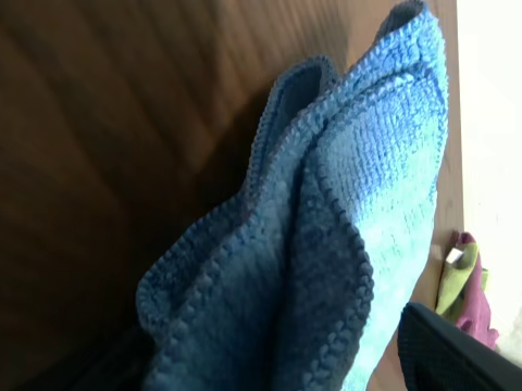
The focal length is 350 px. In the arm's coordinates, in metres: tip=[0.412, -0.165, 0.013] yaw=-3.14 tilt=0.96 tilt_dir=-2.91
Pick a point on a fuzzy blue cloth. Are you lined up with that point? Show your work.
Fuzzy blue cloth: pixel (272, 297)
Spot straight below the gripper: (201, 291)
Offset right in the image ≈ -0.009 m (as if seen from straight overhead; perspective puts the point's pixel right of the landing spot)
Offset up in the image ≈ 0.014 m
Image right, in the arm's axes = (cos(yaw), sin(yaw)) = (cos(-3.14), sin(-3.14)) = (-1.000, -0.002)
Image up, in the arm's axes = (-sin(yaw), cos(yaw)) = (0.002, -1.000)
Move = offset right × image right + offset up × image up = -0.009 × (-1.000, -0.002) + 0.014 × (0.002, -1.000) = (0.009, -0.014) m
Goal = tip + move = (0.412, -0.165) + (0.009, -0.014) = (0.421, -0.179) m
Length of the move = √(0.009² + (-0.014)²) = 0.017 m
Lined up (within 0.02 m)? 0.017 < 0.02, so yes
